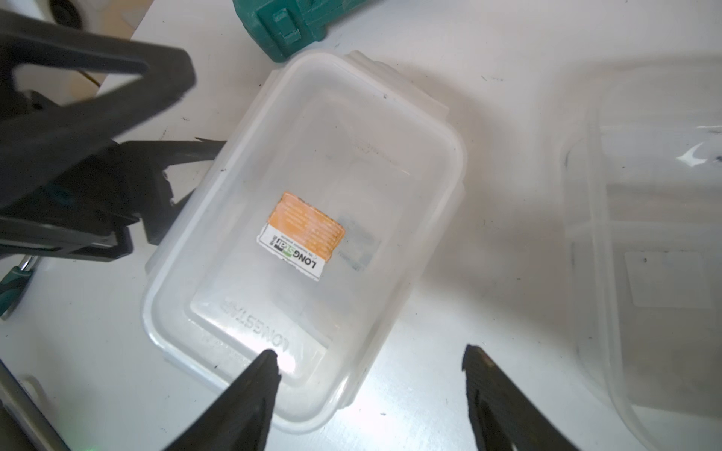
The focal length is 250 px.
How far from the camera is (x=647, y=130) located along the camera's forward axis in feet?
0.650

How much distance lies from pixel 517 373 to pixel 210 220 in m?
0.223

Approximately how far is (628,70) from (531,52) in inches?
3.00

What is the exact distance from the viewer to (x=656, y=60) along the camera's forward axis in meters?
0.208

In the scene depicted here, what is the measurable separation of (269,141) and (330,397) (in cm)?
13.3

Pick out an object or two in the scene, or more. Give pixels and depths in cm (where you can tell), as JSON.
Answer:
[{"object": "wider lunch box", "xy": [644, 254], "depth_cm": 18.1}, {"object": "deep orange-labelled lunch box", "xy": [332, 156]}]

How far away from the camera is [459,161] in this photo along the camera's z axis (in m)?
0.144

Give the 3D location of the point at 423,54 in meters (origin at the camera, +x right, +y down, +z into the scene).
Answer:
(0.058, -0.155, 0.252)

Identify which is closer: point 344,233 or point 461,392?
point 344,233

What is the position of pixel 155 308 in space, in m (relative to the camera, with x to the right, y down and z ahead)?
(-0.108, 0.041, 0.129)

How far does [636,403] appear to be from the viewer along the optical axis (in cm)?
16.4

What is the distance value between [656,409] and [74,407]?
1.601ft

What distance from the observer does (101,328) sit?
0.260 meters

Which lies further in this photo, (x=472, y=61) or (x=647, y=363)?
(x=472, y=61)

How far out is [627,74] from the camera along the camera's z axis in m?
0.210

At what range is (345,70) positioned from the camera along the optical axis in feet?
0.481

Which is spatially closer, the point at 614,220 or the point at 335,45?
the point at 614,220

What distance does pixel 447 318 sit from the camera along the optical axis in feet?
0.645
